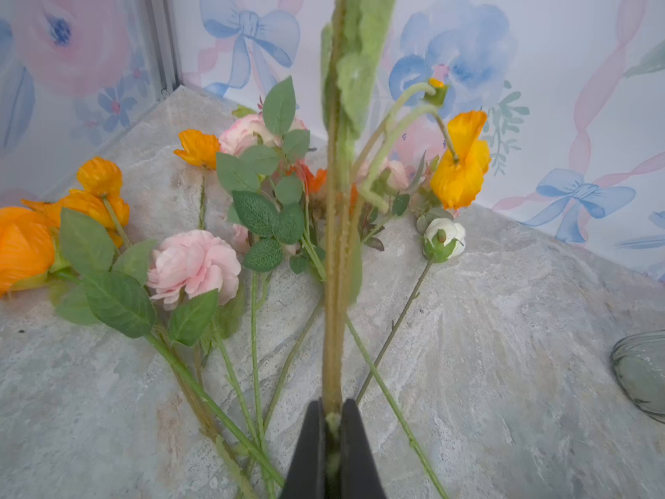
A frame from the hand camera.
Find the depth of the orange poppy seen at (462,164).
23.5 centimeters
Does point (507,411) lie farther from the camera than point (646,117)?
nope
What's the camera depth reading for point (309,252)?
29.0 centimeters
